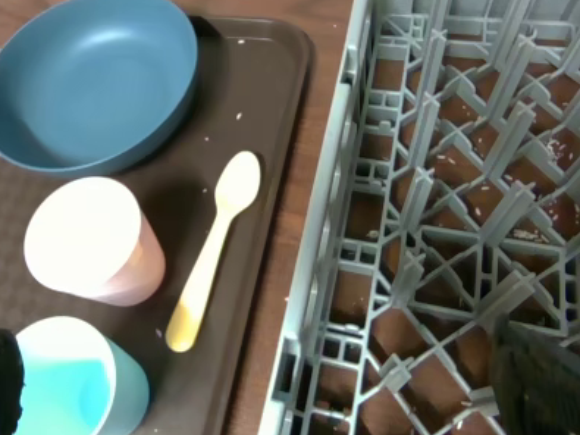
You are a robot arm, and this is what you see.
How far do the fingertips need to slide left or right to match up with the grey rack located at 517,196?
[1] 15 centimetres to the left [2] 15 centimetres to the right
Answer: [2]
What vertical jog, in the end effector's frame, puts the fingertips in line with the small light blue cup located at 85,391?
[1] 19 centimetres up [2] 19 centimetres down
Answer: [2]
Work out how far left or right the small light blue cup located at 85,391 is from the claw.
[1] 11 centimetres to the right [2] 11 centimetres to the left
Answer: [2]
How far ahead of your fingertips is the small light blue cup located at 85,391, counting only the way the gripper faces?
[1] 173 centimetres [2] 37 centimetres [3] 80 centimetres [4] 17 centimetres
Answer: [4]
